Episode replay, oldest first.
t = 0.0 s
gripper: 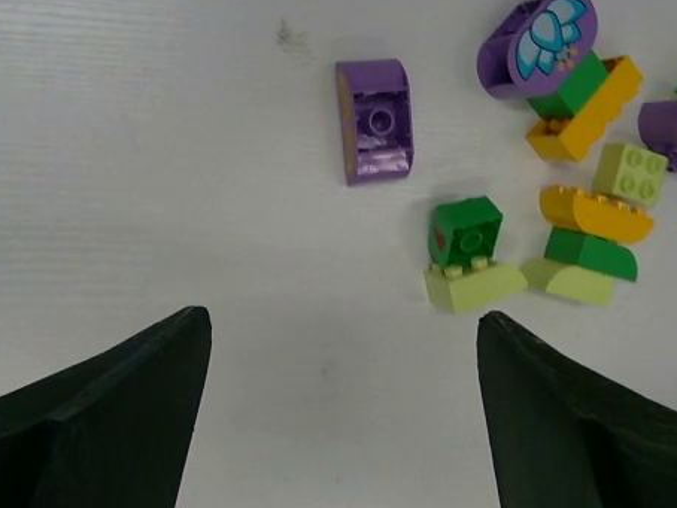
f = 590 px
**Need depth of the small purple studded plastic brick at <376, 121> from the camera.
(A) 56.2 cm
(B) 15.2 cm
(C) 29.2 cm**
C

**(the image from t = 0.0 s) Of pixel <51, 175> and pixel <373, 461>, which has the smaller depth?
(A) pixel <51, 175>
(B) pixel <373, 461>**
A

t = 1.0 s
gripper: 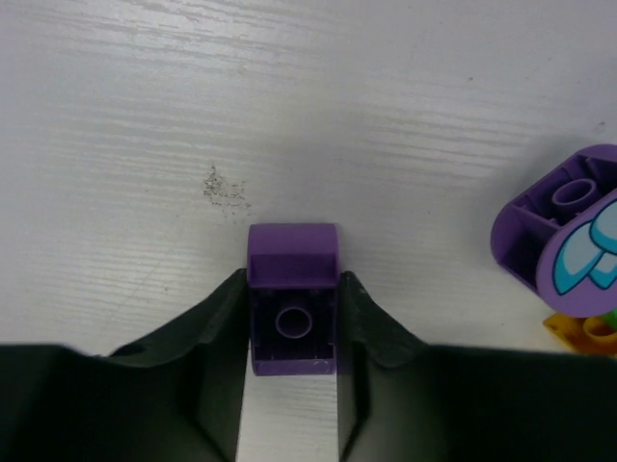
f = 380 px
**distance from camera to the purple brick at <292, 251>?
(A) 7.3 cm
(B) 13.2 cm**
B

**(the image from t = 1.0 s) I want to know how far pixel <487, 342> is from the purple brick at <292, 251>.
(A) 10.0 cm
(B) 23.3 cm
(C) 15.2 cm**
A

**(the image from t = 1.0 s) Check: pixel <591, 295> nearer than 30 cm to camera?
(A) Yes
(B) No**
A

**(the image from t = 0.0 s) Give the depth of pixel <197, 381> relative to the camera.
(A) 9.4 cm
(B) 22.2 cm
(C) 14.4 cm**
C

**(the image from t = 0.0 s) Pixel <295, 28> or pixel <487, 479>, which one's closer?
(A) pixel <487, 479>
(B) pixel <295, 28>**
B

